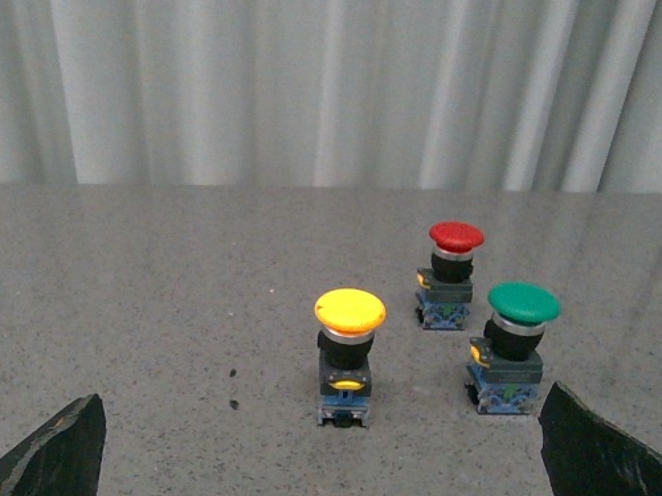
To bring the yellow cap at 350,311 horizontally closer to the red button at 453,236, is moving it rightward in the image the wrong way?

no

If air were blown at the red button at 453,236 from the outside inward toward the photo's middle, which way would the red button at 453,236 be pushed, left or right?

left

